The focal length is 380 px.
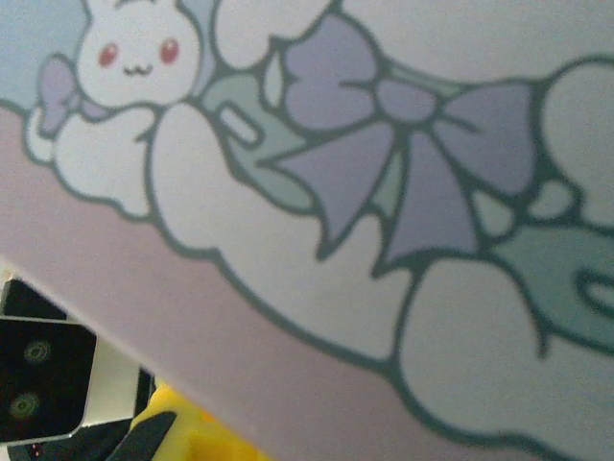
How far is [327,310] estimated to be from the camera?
5.3cm

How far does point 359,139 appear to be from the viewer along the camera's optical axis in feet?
0.180

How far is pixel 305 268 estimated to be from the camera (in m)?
0.054

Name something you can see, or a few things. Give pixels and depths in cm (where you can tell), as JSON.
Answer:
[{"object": "lilac bow", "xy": [430, 202], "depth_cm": 5.2}, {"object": "white rabbit", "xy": [129, 53]}]

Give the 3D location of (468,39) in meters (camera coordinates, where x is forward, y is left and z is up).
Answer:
(0.053, -0.023, 0.027)

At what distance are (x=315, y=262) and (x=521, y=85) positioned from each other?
3.8 centimetres

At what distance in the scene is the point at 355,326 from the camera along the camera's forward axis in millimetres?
52

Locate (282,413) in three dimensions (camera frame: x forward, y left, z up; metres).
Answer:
(0.053, 0.004, -0.027)

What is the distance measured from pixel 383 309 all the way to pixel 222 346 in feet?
0.080

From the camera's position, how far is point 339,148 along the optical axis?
2.18 inches

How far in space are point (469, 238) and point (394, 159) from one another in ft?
0.049

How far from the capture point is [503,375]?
0.162ft

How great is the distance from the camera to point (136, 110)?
6.2cm

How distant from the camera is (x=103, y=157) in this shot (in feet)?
0.204
